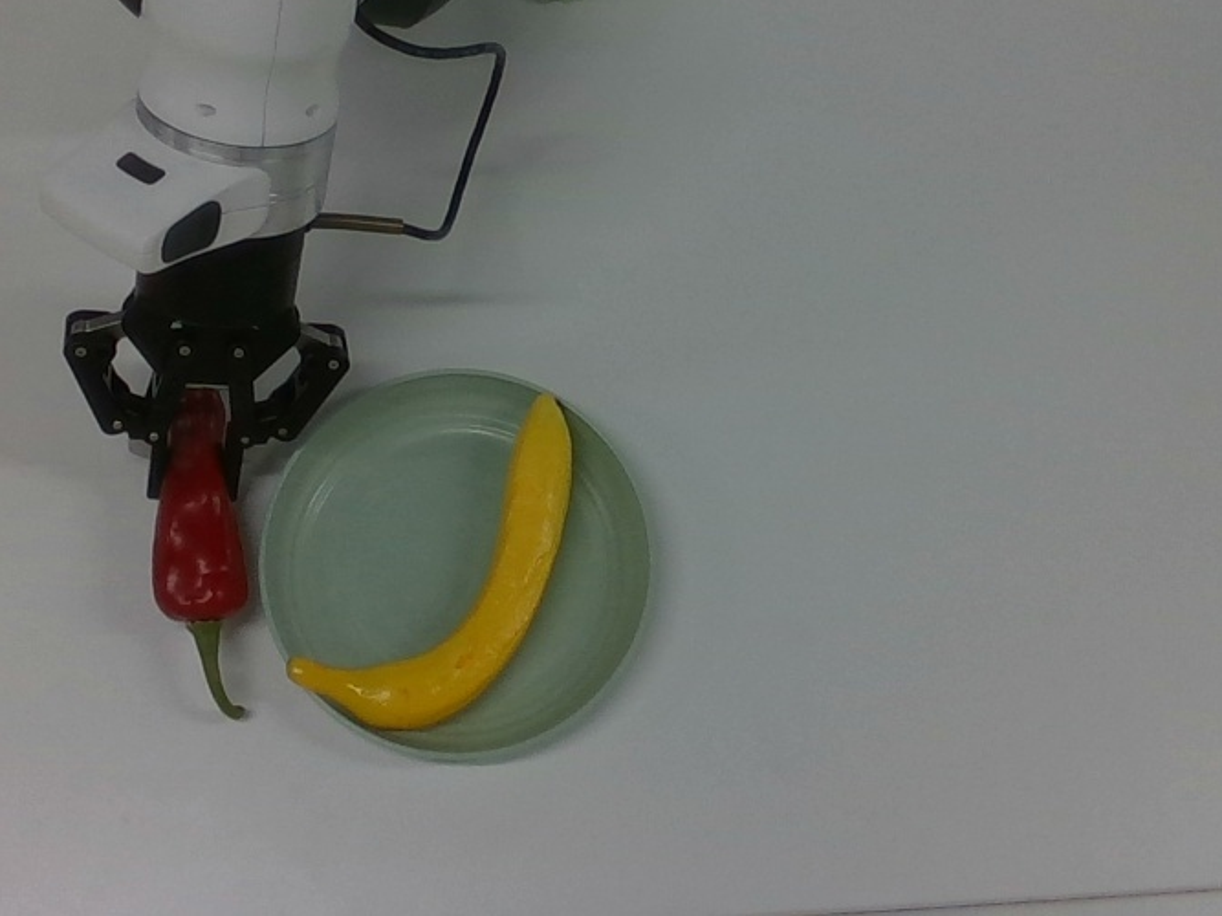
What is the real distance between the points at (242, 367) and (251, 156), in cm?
13.3
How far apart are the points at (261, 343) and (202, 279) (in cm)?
6.6
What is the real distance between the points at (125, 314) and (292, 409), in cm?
9.6
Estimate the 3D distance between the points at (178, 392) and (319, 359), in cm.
6.9
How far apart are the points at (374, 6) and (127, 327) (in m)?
0.191
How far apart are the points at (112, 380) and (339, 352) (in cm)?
10.9
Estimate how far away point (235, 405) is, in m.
0.791
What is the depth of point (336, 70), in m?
0.700
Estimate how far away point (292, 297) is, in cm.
76.2
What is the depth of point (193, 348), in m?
0.765
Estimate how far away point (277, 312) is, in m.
0.752
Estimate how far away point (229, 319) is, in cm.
73.8
